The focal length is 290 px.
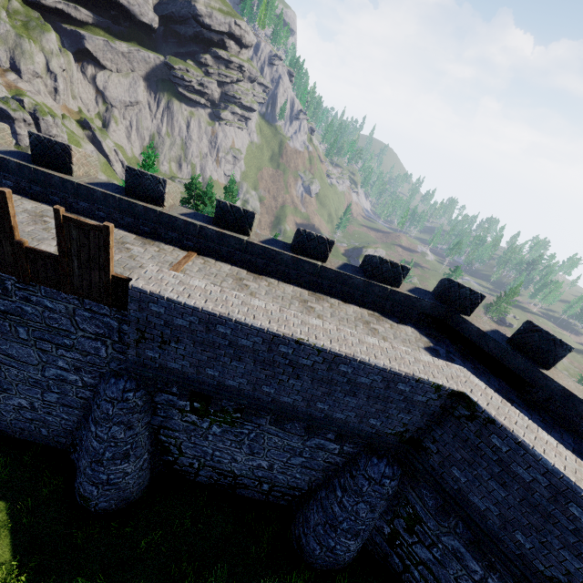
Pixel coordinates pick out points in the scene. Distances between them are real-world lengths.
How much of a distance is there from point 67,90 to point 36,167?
7440 centimetres

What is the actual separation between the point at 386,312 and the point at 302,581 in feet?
30.9

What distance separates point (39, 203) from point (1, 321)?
4.04 meters

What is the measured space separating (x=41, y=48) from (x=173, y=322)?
81.9 meters

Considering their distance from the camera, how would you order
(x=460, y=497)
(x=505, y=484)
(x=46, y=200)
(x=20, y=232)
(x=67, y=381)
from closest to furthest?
(x=505, y=484)
(x=460, y=497)
(x=20, y=232)
(x=67, y=381)
(x=46, y=200)

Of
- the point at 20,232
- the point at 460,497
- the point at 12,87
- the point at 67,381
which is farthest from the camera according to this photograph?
the point at 12,87

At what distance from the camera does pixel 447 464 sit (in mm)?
7551

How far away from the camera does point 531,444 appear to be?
20.5ft

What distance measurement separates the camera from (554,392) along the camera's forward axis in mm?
8891

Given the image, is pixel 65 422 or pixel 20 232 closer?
pixel 20 232

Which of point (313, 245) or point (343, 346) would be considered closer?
point (343, 346)

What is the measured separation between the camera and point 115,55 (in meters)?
65.6

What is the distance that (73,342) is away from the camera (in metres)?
8.10

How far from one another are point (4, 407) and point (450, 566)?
49.7 ft

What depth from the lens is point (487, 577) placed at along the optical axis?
25.3 ft

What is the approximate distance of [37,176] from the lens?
9.30 metres

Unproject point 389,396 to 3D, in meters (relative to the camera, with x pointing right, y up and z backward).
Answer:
(2.46, -2.64, -7.32)

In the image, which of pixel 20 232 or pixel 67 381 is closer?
pixel 20 232

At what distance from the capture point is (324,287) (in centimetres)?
1064

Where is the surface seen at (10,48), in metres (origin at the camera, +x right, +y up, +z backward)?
(-51.25, 44.27, -53.16)

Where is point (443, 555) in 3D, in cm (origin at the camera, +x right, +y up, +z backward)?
(445, -773, -855)

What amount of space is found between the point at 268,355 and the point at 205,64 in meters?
92.1

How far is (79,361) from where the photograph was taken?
8469 millimetres
